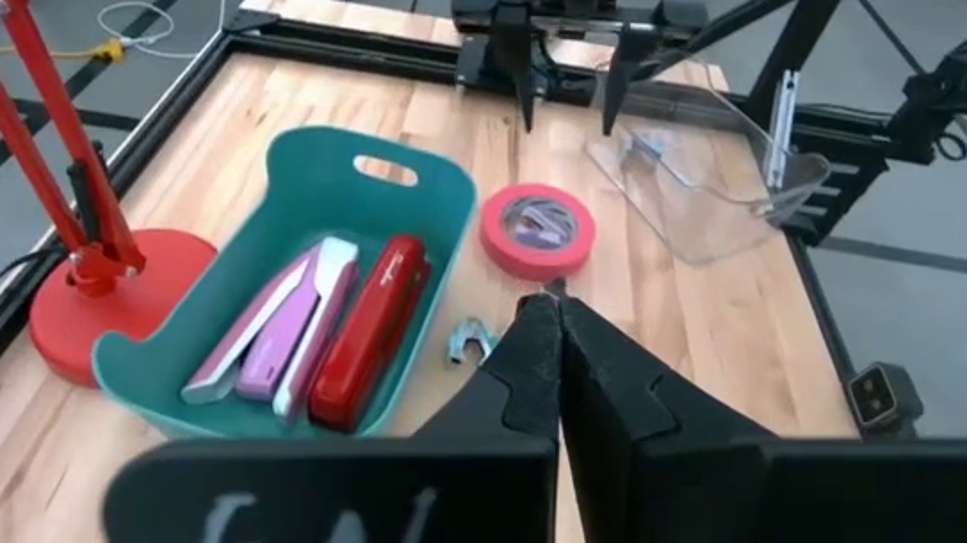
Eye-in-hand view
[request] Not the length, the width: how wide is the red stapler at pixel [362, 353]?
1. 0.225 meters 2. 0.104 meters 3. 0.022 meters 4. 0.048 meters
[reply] 4.
